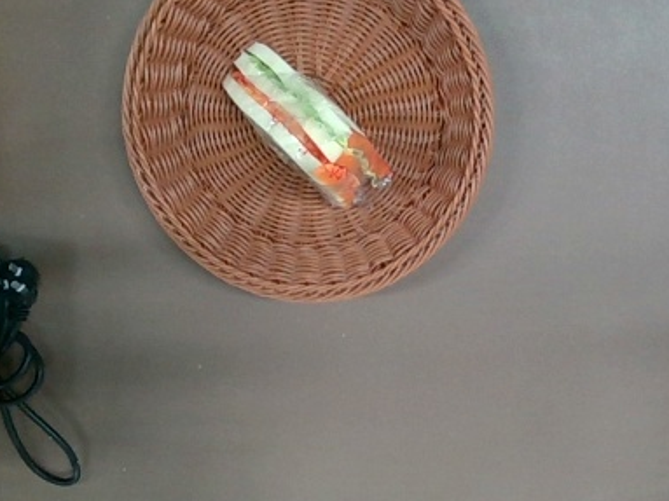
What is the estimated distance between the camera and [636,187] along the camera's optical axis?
0.587 m

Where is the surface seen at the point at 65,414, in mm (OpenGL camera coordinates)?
(-257, -158, -656)

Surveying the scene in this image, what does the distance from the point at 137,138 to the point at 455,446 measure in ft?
1.304

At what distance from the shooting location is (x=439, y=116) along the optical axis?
22.39 inches

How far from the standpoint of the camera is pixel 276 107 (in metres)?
0.493

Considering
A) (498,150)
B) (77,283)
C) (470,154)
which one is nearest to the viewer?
(470,154)

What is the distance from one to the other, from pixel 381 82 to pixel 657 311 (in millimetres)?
325

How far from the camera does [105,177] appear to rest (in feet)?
2.011

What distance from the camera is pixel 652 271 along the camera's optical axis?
0.598 m

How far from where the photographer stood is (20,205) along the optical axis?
62.1 cm

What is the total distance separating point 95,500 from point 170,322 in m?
0.204

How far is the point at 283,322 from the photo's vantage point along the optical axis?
0.628 m

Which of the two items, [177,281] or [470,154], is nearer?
[470,154]

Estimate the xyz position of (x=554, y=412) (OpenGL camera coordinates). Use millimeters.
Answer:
(210, -155, -627)

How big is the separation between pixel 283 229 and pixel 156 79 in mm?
158

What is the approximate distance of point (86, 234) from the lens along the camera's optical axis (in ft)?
2.045

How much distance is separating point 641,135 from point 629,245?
0.318 ft

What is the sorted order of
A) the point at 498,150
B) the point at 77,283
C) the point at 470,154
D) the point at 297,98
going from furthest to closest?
1. the point at 77,283
2. the point at 498,150
3. the point at 470,154
4. the point at 297,98

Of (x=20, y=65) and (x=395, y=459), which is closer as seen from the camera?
(x=20, y=65)

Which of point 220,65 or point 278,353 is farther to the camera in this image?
point 278,353

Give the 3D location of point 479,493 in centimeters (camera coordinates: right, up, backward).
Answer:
(14.3, -23.9, -64.6)

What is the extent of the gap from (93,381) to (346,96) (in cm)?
35.5

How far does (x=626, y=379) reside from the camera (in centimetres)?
61.7
